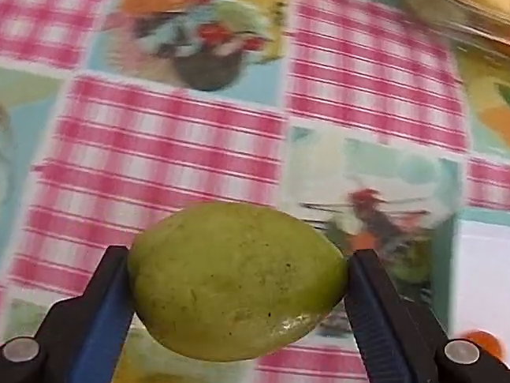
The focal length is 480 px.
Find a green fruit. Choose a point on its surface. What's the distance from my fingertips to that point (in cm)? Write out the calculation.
Where the fingertips would meet: at (234, 255), depth ≈ 13.1 cm
Green fruit: at (225, 280), depth ≈ 9.3 cm
Ahead = object depth - fingertip depth = 9.3 - 13.1 = -3.8 cm
Right of the fingertips ≈ -0.2 cm
Down from the fingertips ≈ -0.5 cm
Total distance = √(ahead² + right² + down²) = √((-3.8)² + (-0.2)² + (-0.5)²) = 3.8 cm
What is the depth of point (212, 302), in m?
0.09
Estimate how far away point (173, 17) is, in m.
0.29
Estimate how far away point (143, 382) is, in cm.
19.3
